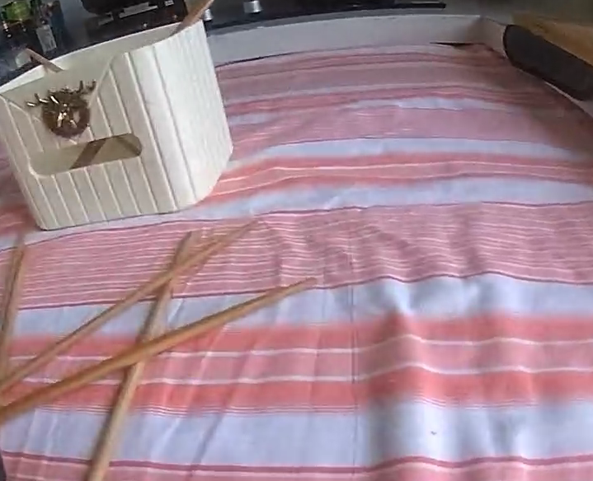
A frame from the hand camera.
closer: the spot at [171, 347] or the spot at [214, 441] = The spot at [214, 441]
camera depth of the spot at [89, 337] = 10.3in
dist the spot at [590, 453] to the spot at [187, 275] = 9.2in
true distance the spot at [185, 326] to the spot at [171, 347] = 0.6in
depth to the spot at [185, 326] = 10.0in
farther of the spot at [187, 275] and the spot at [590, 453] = The spot at [187, 275]
